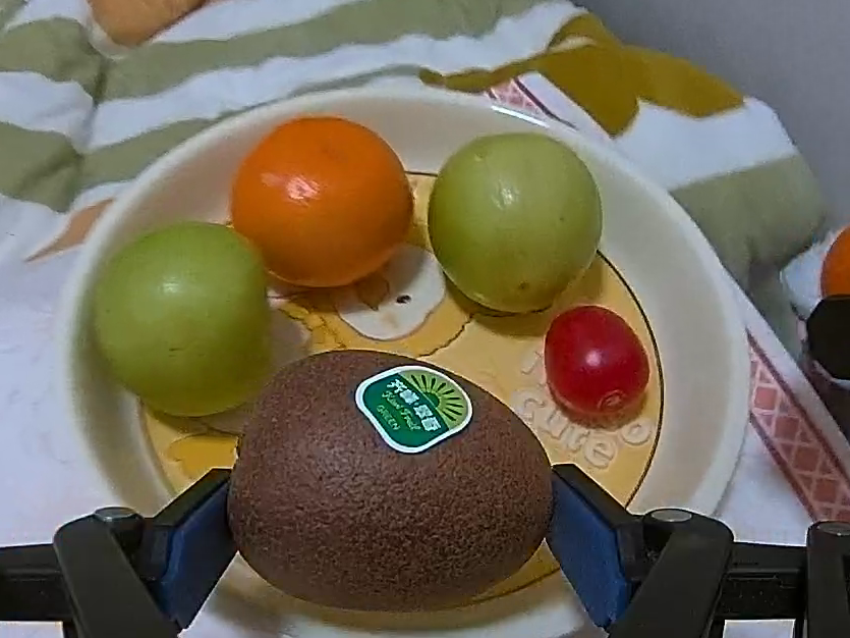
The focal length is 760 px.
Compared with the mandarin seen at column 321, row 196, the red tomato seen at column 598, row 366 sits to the right in the photo.
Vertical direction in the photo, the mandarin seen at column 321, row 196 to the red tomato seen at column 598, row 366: down.
